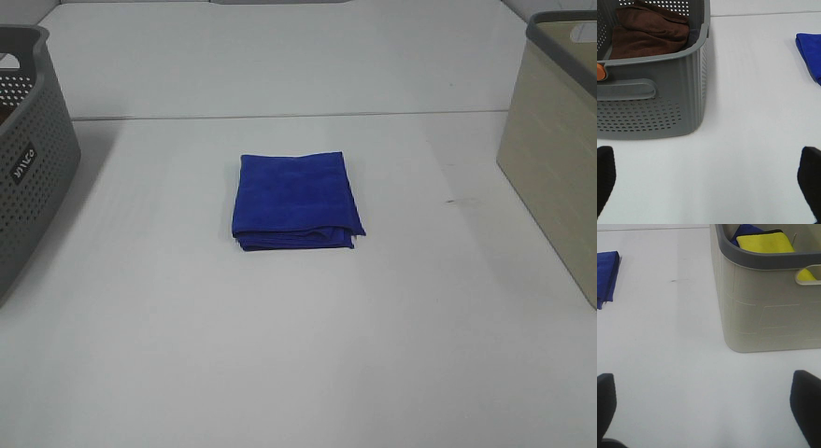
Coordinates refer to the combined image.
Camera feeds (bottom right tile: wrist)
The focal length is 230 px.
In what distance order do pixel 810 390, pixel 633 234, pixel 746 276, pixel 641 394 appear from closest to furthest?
1. pixel 810 390
2. pixel 746 276
3. pixel 641 394
4. pixel 633 234

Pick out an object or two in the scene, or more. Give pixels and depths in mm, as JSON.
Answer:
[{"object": "yellow cloth", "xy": [767, 243], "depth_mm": 492}]

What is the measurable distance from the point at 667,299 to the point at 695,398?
0.230m

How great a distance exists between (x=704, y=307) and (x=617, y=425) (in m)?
0.270

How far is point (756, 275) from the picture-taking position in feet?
0.869

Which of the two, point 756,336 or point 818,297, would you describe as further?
point 756,336

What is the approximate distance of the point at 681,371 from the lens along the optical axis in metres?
0.398

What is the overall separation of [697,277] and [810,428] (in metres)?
0.483

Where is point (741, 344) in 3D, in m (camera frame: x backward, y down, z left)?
(-0.396, 0.014, -0.055)

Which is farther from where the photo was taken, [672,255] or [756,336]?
[672,255]

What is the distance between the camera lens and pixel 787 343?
0.400 metres

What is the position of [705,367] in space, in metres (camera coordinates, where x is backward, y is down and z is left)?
(-0.404, 0.054, 0.006)

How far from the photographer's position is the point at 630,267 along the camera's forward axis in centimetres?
56.5

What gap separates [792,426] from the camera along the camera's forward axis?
1.145 feet

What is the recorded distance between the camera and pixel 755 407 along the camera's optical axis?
36.4 centimetres

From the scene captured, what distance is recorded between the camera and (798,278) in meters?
0.388

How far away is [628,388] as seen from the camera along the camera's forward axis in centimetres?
37.9

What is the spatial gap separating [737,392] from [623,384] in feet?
0.607
